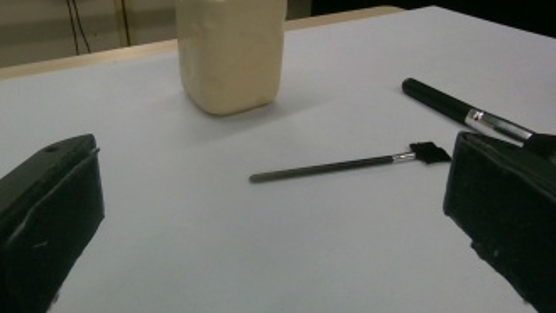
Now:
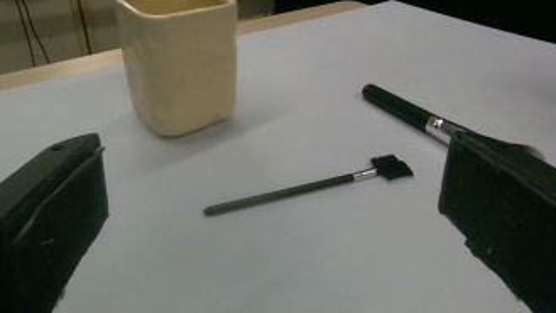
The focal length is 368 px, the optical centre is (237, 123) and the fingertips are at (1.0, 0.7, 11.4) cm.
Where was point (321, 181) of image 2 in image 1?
[361, 160]
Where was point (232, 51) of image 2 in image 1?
[279, 38]
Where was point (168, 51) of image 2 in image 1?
[222, 31]
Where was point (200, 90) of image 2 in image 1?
[248, 71]
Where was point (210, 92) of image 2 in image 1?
[257, 73]
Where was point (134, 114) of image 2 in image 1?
[183, 94]
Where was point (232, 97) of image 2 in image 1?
[277, 81]
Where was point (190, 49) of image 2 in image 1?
[242, 31]
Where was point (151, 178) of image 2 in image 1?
[198, 149]
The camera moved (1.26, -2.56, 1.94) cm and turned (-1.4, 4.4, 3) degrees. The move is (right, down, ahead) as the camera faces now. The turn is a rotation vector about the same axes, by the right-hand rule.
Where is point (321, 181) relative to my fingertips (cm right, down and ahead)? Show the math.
Match in image 1: (361, 160)
Lens distortion: small
Corrected for the turn = (361, 160) rotated by (1.4, -4.4, -3) degrees = (332, 145)
Shift in y = 145 - 181 = -36 px
Pixels from centre = 145 - 123 = 22 px
Depth = (focal length * move down - pixels from centre * move ahead) / shift = (368 * (-2.56) - 22 * 1.94) / (-36) = (-942.08 - 42.68) / (-36) = -984.76 / (-36) = 27.4 cm
Right of the camera = (x - centre x) * depth / focal length = (321 - 237) * 27.4 / 368 = 6.3 cm
Down from the camera = (y - centre y) * depth / focal length = (181 - 123) * 27.4 / 368 = 4.3 cm
From the fingertips = (right, down, depth) - fingertips = (6.3, 4.3, 27.4) - (1.0, 0.7, 11.4) = (5.3, 3.6, 16.0) cm
If I closed now, would that point be between the fingertips? no
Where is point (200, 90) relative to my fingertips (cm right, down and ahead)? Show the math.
Match in image 1: (248, 71)
Lens distortion: small
Corrected for the turn = (248, 71) rotated by (1.4, -4.4, -3) degrees = (217, 62)
Shift in y = 62 - 90 = -28 px
Pixels from centre = 62 - 123 = -61 px
Depth = (focal length * move down - pixels from centre * move ahead) / shift = (368 * (-2.56) - (-61) * 1.94) / (-28) = (-942.08 - (-118.34)) / (-28) = -823.74 / (-28) = 29.4 cm
Right of the camera = (x - centre x) * depth / focal length = (200 - 237) * 29.4 / 368 = -3.0 cm
Down from the camera = (y - centre y) * depth / focal length = (90 - 123) * 29.4 / 368 = -2.6 cm
From the fingertips = (right, down, depth) - fingertips = (-3.0, -2.6, 29.4) - (1.0, 0.7, 11.4) = (-4.0, -3.3, 18.0) cm
If I closed now, would that point be between the fingertips? no
